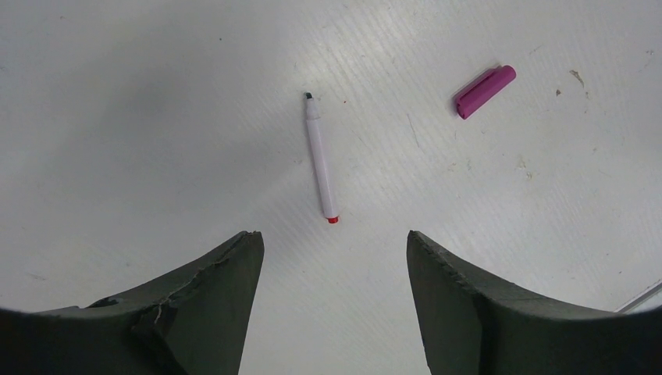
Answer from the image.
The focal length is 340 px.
Prompt: What's the straight distance from pixel column 171, row 190 over to pixel column 263, row 313 (meters)? No need to be exact.
Response: 0.11 m

Prompt: Give the 3D distance separating pixel column 83, row 236 and pixel column 560, row 336. Give it in meters. No need to be exact.
Response: 0.25 m

Prompt: Camera distance of pixel column 77, row 102 (meters)? No need to be exact.
Response: 0.19 m

Prompt: what's the real distance pixel column 19, row 243 to pixel column 77, row 102
Give it in meters. No need to be exact.
Response: 0.10 m

